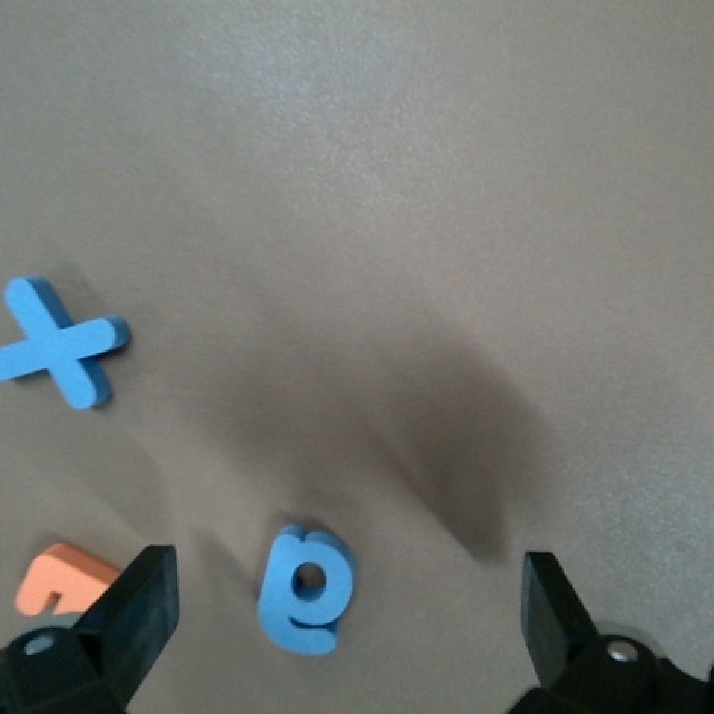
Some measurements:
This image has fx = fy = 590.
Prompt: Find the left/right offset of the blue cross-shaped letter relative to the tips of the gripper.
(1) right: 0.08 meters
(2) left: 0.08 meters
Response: 2

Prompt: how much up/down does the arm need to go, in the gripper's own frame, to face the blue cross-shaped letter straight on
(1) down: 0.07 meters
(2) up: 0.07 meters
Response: 2

